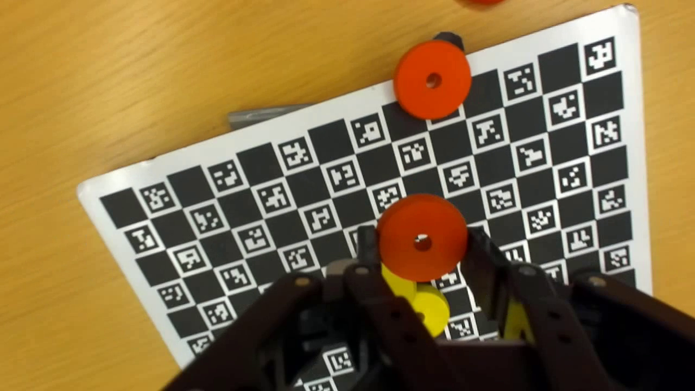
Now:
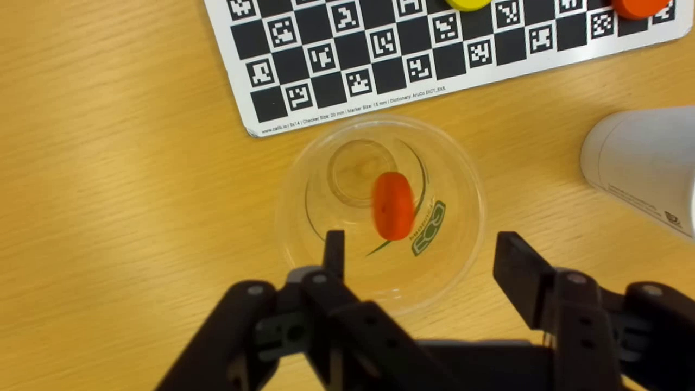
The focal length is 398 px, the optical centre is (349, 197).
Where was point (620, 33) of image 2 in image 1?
hidden
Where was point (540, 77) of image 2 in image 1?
hidden
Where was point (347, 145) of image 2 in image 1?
out of view
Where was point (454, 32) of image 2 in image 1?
hidden
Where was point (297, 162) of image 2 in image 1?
out of view
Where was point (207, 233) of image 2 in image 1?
out of view
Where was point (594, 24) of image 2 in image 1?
hidden
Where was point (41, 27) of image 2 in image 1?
[22, 366]
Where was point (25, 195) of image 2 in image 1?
out of view
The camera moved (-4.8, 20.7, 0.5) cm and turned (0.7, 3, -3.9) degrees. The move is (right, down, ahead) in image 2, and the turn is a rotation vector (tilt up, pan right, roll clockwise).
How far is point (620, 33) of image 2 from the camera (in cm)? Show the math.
Same point in image 1: hidden, so can't triangulate
Estimated depth ≈ 25.9 cm
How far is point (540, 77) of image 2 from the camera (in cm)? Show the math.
Same point in image 1: hidden, so can't triangulate
Estimated depth ≈ 27.1 cm
